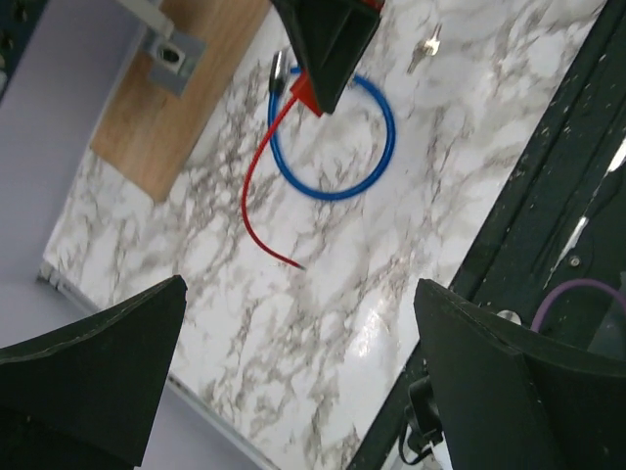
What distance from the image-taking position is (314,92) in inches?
12.12

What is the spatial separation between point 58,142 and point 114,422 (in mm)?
780

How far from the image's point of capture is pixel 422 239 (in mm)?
490

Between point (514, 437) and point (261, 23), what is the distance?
2.235 ft

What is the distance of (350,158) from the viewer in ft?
1.767

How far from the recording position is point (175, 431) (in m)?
0.572

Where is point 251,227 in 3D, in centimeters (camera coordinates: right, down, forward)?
(-9.8, -1.8, 58.8)

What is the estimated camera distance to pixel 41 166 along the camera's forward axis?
704 mm

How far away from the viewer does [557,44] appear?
1.485 feet

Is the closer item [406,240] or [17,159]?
[406,240]

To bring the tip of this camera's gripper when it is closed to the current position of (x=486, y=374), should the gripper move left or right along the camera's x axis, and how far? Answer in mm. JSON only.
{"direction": "right", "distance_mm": 45}

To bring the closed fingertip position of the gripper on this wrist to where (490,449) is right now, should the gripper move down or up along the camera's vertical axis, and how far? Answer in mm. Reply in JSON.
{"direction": "down", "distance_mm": 29}

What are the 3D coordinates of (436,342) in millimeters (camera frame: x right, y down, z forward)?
(39, 33, 123)

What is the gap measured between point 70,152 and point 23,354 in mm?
803

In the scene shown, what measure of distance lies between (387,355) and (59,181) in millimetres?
698

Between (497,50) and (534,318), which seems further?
(497,50)

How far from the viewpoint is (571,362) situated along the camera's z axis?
0.226 ft

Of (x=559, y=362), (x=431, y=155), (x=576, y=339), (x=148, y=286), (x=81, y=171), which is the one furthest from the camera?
(x=81, y=171)

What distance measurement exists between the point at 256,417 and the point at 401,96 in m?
0.497

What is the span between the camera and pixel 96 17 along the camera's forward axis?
2.181 feet

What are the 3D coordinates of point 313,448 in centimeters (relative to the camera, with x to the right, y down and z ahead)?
(-0.3, 28.3, 51.6)

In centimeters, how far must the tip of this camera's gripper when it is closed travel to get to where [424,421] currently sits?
25.4

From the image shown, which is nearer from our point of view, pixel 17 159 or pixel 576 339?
pixel 576 339

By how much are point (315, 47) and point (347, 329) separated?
1.156ft

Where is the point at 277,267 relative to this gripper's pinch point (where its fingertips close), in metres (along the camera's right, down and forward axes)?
(-0.050, 0.022, 0.416)

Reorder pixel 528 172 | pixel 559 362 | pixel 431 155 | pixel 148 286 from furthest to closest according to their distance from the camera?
pixel 148 286 > pixel 431 155 > pixel 528 172 > pixel 559 362

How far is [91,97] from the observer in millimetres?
719
